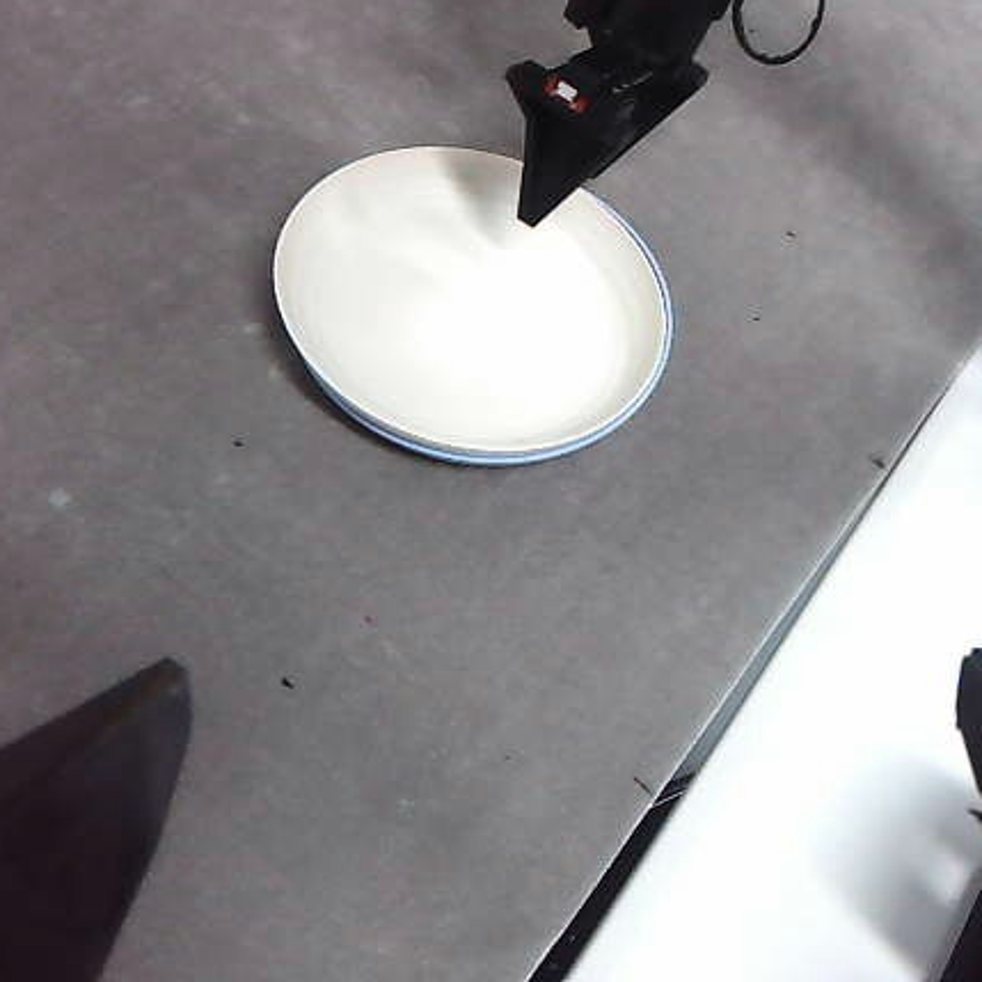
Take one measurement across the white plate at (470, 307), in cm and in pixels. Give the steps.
True span ≈ 20.7 cm
Edge pixels: (284, 224), (650, 391)
Span in pixels = sqrt((650 - 284)^2 + (391 - 224)^2) = 402 px
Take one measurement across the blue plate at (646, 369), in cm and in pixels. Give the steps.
True span ≈ 20.6 cm
Edge pixels: (285, 225), (650, 391)
Span in pixels = sqrt((650 - 285)^2 + (391 - 225)^2) = 401 px
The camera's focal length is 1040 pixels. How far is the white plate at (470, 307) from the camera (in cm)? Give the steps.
Depth = focal length * true span / span in pixels = 1040 * 20.7 / 402 = 53.6 cm
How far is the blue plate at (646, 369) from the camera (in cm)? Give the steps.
Depth = focal length * true span / span in pixels = 1040 * 20.6 / 401 = 53.4 cm
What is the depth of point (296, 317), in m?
0.521
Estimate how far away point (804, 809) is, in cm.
45.6
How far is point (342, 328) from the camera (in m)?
0.535
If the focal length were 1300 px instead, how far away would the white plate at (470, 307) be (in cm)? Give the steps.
Depth = focal length * true span / span in pixels = 1300 * 20.7 / 402 = 66.9 cm
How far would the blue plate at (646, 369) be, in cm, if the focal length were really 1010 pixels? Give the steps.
Depth = focal length * true span / span in pixels = 1010 * 20.6 / 401 = 51.9 cm
